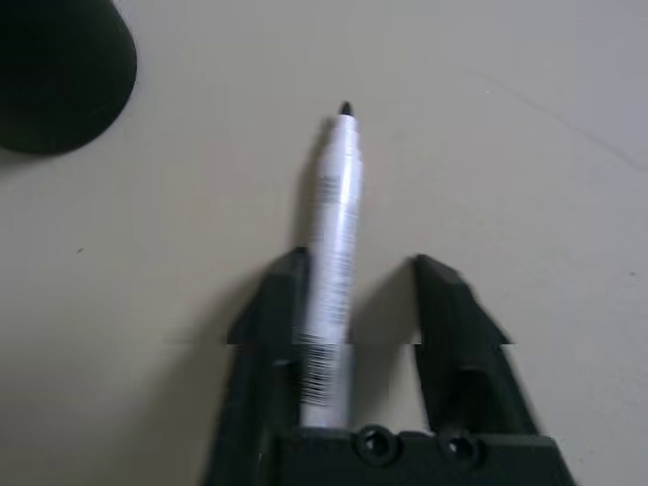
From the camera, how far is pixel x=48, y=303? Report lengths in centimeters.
About 12.2 centimeters

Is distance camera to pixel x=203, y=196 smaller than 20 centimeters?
Yes

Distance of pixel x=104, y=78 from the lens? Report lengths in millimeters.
About 118 millimeters

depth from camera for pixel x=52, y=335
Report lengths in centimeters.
About 12.0 centimeters

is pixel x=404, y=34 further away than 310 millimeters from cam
No

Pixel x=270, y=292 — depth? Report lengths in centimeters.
About 8.7 centimeters

